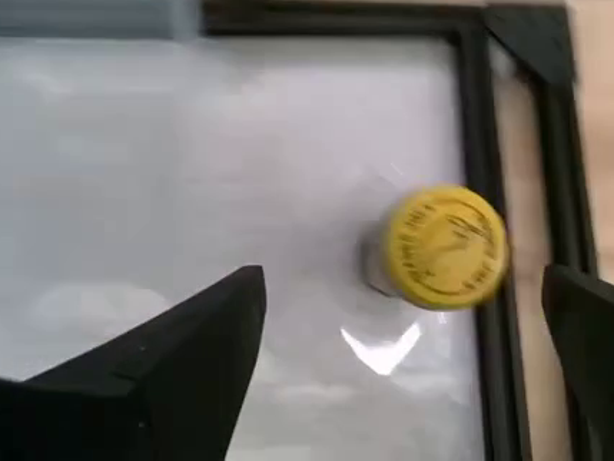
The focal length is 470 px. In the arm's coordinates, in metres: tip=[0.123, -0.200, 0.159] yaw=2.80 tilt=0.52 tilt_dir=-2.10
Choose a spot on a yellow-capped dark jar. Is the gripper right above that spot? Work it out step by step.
Yellow-capped dark jar: at (442, 248)
Where the gripper would land: (351, 280)
Error right in the image ≈ 0.026 m
Error up in the image ≈ 0.013 m
Image right, in the arm's axes = (cos(yaw), sin(yaw)) = (cos(2.80), sin(2.80)) = (-0.942, 0.335)
Image up, in the arm's axes = (-sin(yaw), cos(yaw)) = (-0.335, -0.942)
Move = error right · image right + error up · image up = 0.026 · (-0.942, 0.335) + 0.013 · (-0.335, -0.942) = (-0.029, -0.004) m
New position = tip + move = (0.123, -0.200) + (-0.029, -0.004) = (0.094, -0.204) m
Length of the move = √((-0.029)² + (-0.004)²) = 0.029 m
Lined up (within 0.02 m)? 0.029 ≥ 0.02, so no
